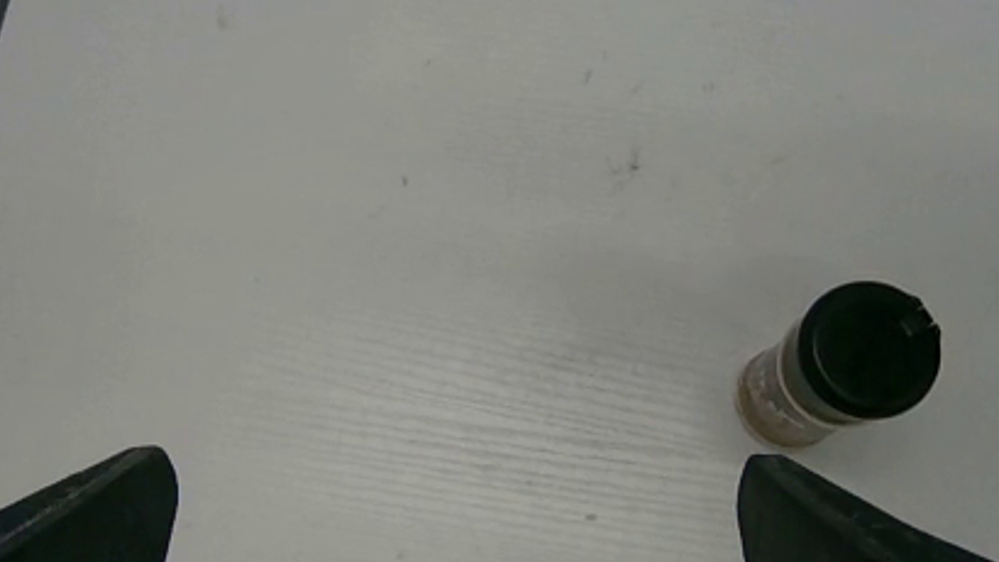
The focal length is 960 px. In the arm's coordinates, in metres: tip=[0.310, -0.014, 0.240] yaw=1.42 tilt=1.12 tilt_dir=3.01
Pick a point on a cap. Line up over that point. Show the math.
Cap: pixel (868, 335)
Where the gripper would land: (494, 543)
Offset right in the image ≈ 0.109 m
Offset up in the image ≈ 0.053 m
Image right, in the arm's axes = (cos(yaw), sin(yaw)) = (cos(1.42), sin(1.42)) = (0.150, 0.989)
Image up, in the arm's axes = (-sin(yaw), cos(yaw)) = (-0.989, 0.150)
Move = offset right * image right + offset up * image up = 0.109 * (0.150, 0.989) + 0.053 * (-0.989, 0.150) = (-0.036, 0.116) m
Goal = tip + move = (0.310, -0.014) + (-0.036, 0.116) = (0.274, 0.102) m
Distance to move = sqrt((-0.036)^2 + 0.116^2) = 0.121 m
Lined up before the move (within 0.02 m)? 0.121 >= 0.02, so no
